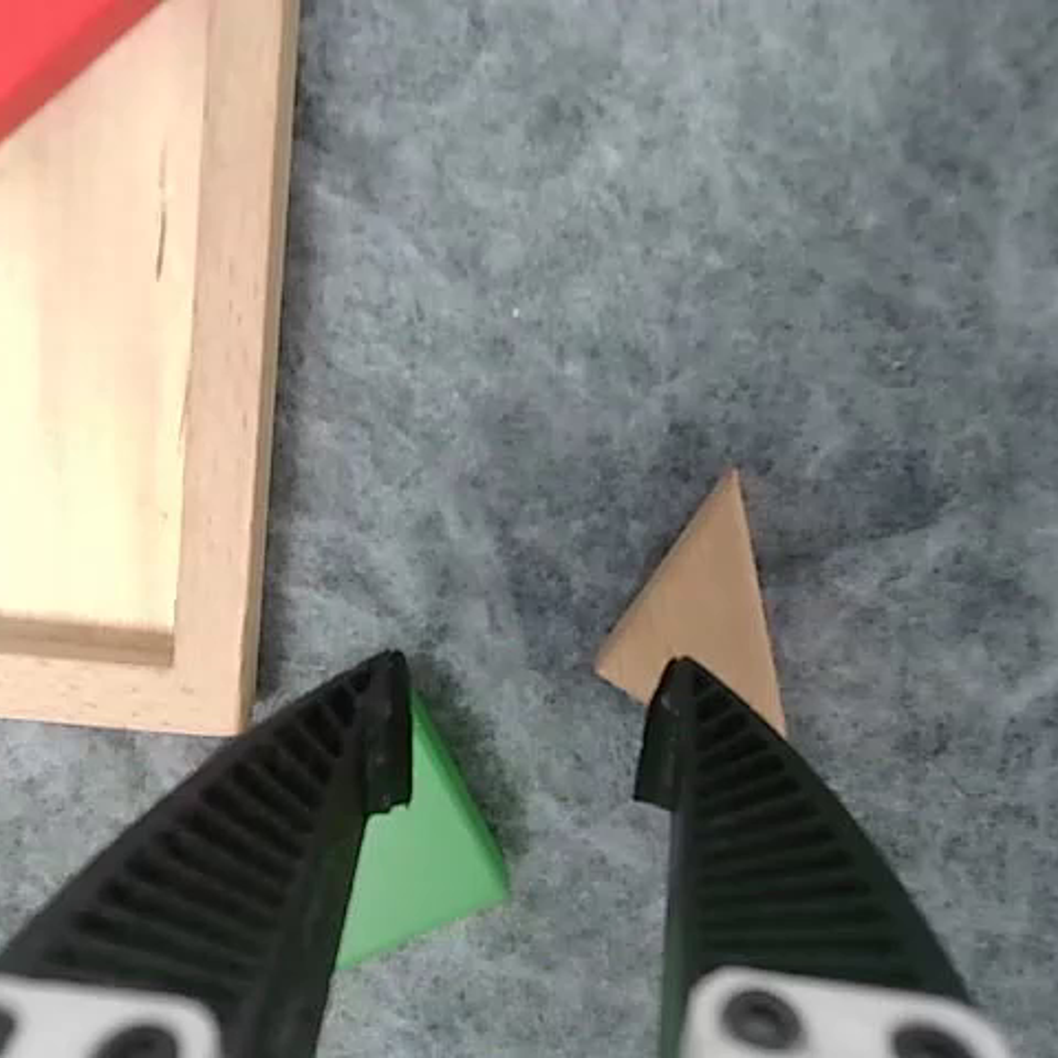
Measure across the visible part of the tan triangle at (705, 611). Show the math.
True size: about 2.1 cm
Opposite edges: (613, 629), (764, 601)
Size in the image = sqrt((764 - 613)^2 + (629 - 601)^2) = 154 px
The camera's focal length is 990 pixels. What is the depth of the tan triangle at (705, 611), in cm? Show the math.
Depth = focal length * true size / size in the image = 990 * 2.1 / 154 = 13.5 cm
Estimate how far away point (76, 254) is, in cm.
13.7
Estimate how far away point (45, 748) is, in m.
0.152
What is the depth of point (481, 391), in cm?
14.3
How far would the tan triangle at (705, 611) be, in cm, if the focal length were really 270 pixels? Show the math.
Depth = focal length * true size / size in the image = 270 * 2.1 / 154 = 3.7 cm
